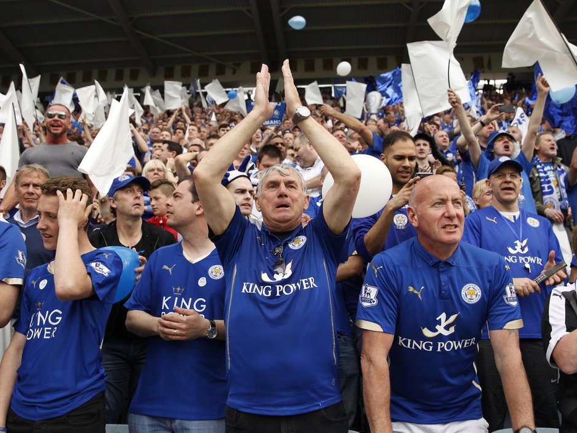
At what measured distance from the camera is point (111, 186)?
4.25 m

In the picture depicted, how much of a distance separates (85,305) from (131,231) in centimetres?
130

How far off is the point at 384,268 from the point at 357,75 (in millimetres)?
20777

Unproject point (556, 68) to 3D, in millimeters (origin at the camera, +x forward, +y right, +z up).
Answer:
(5682, 2832, 1567)

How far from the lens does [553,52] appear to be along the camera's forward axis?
5.71 m

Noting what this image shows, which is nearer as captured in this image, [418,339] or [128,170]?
[418,339]

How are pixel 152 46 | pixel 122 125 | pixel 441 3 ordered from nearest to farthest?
pixel 122 125 < pixel 441 3 < pixel 152 46

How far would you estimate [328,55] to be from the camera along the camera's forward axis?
22.5m

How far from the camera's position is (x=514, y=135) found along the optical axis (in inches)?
247

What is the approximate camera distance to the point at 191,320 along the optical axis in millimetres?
2616

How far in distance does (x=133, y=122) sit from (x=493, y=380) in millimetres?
13113

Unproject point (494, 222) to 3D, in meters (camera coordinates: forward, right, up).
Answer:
(3.67, 1.41, -0.04)

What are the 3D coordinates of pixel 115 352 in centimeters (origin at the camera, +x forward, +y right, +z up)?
(325, -105, -82)

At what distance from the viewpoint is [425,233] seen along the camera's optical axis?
104 inches

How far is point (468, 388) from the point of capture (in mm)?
2542

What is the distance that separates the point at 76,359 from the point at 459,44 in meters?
21.2

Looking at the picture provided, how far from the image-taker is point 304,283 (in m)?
2.44

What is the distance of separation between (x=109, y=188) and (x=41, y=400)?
2.33 meters

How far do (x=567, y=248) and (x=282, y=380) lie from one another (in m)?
3.82

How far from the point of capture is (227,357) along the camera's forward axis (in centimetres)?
243

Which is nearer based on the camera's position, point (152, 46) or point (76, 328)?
point (76, 328)

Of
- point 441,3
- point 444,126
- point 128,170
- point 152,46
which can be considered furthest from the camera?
point 152,46
